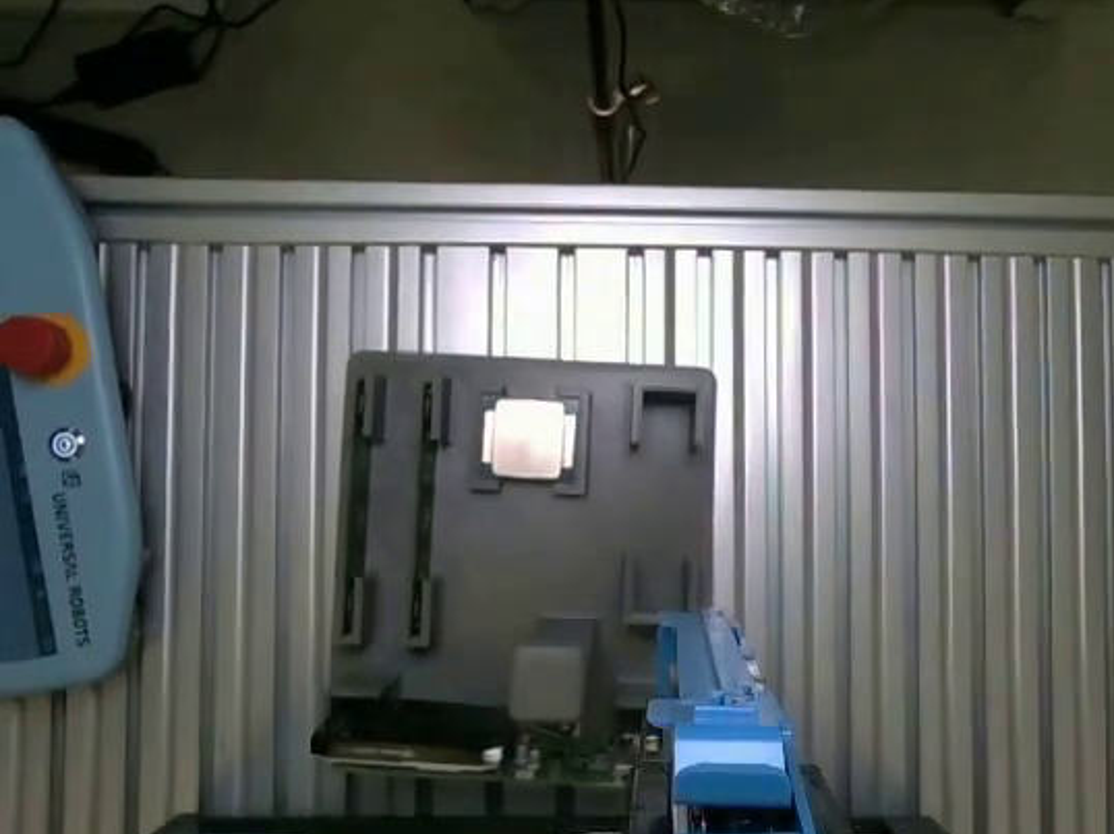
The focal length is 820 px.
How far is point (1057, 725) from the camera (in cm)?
46.8
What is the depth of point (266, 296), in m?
0.456
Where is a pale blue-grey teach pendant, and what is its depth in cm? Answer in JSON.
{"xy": [52, 483], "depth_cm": 41.4}
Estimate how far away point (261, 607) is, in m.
0.448
